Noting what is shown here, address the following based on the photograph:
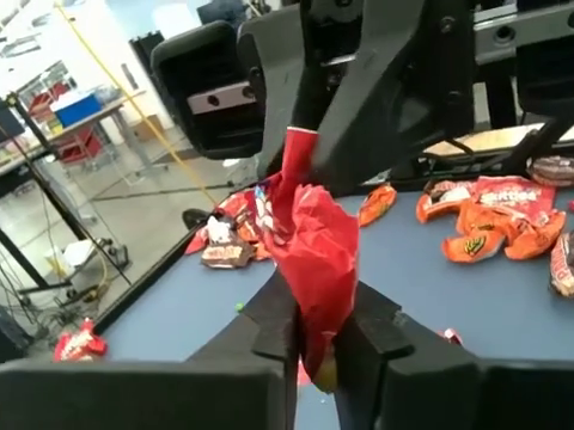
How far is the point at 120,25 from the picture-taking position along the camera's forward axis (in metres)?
4.72

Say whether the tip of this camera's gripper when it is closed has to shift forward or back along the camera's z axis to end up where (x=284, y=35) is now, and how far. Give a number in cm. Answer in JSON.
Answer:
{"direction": "forward", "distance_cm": 3.3}

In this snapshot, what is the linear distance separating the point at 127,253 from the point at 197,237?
268.8cm

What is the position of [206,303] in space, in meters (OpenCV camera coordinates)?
(-0.112, 0.123, 0.531)

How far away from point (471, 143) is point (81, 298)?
2.82 meters

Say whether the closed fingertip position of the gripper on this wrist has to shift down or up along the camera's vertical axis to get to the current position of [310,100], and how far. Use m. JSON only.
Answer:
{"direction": "up", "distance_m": 0.059}

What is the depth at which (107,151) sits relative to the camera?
5.63 m

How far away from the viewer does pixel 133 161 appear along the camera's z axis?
549.2 centimetres

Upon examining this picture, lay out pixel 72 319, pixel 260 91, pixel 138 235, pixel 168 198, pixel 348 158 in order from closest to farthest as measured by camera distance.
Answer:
pixel 348 158 < pixel 260 91 < pixel 72 319 < pixel 138 235 < pixel 168 198

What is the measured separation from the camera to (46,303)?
9.333ft

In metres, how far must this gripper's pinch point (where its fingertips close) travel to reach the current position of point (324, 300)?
0.03

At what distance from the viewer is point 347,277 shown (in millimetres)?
77

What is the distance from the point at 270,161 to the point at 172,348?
43.3cm

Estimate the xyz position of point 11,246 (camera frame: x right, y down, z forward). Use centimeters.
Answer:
(-196.7, 22.6, 267.7)

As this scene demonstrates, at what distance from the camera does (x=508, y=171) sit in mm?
498

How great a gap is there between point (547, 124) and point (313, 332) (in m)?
0.49

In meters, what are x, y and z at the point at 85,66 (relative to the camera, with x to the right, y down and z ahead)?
(-2.582, -1.906, 4.863)

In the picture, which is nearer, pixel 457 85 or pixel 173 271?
pixel 457 85

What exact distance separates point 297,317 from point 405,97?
96 mm

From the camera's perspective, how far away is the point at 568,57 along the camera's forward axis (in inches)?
5.53

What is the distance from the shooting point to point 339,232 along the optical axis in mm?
83

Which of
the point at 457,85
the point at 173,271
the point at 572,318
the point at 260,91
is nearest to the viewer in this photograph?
the point at 457,85

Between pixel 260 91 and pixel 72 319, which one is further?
pixel 72 319

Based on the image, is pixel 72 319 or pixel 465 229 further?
pixel 72 319

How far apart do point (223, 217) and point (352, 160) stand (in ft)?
2.00

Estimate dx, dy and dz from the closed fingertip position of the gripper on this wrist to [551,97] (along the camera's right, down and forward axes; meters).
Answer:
(0.088, -0.062, 0.031)

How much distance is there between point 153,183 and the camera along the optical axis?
4780mm
